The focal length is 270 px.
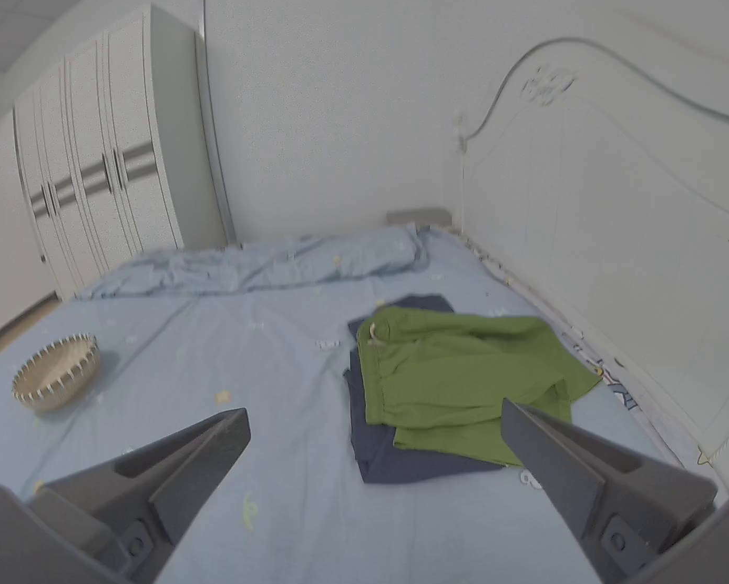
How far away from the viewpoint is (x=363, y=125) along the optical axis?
5.128 ft

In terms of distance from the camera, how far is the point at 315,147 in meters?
1.626

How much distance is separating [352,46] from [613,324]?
1.925m

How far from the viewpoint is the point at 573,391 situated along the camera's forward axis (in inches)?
14.89

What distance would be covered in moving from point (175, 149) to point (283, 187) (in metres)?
0.731

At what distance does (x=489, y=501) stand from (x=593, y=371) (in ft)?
1.081

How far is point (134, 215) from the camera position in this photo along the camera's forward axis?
4.220 feet

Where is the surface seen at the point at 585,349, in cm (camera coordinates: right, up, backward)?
(45.5, -12.3, -46.1)

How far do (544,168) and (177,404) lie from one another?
966 mm

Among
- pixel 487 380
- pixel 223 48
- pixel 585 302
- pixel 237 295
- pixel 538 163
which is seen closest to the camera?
pixel 487 380

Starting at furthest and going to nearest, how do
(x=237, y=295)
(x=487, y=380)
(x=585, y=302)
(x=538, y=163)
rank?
(x=237, y=295) > (x=538, y=163) > (x=585, y=302) > (x=487, y=380)

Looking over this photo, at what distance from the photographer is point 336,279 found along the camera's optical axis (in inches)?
35.05

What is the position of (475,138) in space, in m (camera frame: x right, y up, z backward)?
(0.441, 0.602, -0.930)

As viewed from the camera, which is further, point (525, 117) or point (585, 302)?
point (525, 117)

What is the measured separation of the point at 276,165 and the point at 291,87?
0.530m

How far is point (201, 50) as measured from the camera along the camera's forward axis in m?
1.260

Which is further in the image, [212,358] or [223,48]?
[223,48]

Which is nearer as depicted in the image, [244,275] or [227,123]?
[244,275]

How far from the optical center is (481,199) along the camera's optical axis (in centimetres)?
98.1

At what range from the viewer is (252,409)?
0.435 meters

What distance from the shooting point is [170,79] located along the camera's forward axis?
109.0 cm

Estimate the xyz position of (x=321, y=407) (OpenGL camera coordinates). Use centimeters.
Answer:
(-7.2, -19.2, -43.4)

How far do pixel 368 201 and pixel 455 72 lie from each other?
97.1 centimetres
